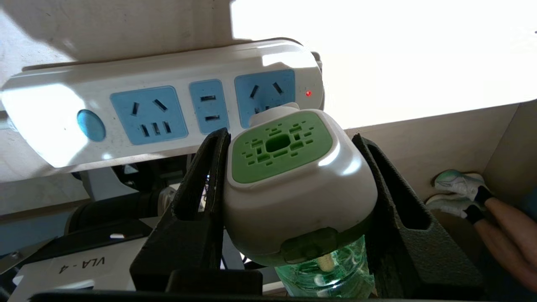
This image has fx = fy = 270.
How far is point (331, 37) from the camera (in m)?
0.17
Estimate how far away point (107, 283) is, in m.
0.34
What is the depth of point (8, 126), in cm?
16.8
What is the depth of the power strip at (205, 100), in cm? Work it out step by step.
Physical size ≈ 17.6 cm
Edge pixels: (14, 125), (322, 85)
Size in the image = √((322 − 14)² + (125 − 85)²) = 311 px
Distance from the camera = focal length × physical size ÷ size in the image = 270 × 17.6 ÷ 311 = 15.3 cm
